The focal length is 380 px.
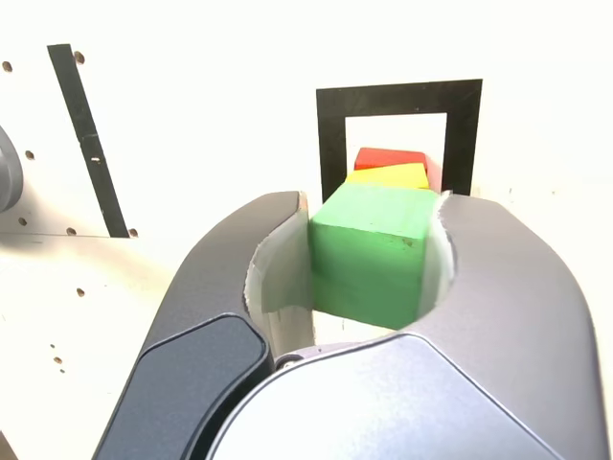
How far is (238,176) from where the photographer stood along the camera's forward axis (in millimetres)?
272

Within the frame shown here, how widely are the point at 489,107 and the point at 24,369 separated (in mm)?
545

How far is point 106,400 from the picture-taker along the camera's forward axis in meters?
0.43

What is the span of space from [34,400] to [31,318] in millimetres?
143

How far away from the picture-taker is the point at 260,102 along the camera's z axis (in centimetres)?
24.5

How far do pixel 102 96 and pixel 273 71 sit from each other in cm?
13.1

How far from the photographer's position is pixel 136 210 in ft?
1.00

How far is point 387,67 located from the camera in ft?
0.72

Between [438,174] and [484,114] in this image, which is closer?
[484,114]

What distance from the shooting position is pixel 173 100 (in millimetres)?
258

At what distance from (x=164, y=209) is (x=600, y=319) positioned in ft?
1.08

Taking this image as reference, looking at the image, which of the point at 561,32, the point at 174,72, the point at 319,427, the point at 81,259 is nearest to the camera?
the point at 319,427

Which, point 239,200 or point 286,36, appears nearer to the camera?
point 286,36

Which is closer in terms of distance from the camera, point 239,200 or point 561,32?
point 561,32

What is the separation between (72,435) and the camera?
18.83 inches

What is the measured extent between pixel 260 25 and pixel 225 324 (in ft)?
0.69

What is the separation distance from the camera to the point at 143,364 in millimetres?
67

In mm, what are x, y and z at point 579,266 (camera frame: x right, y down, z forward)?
(183, 24, 245)

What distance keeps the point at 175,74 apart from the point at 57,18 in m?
0.09

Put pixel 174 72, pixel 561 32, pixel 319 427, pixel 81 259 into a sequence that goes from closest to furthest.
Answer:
1. pixel 319 427
2. pixel 561 32
3. pixel 174 72
4. pixel 81 259

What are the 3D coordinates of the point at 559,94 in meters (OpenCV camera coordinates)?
(0.143, -0.076, 0.207)

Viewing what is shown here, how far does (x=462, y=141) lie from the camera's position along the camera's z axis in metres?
0.23

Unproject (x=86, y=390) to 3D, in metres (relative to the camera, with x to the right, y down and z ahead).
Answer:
(-0.251, 0.185, 0.429)
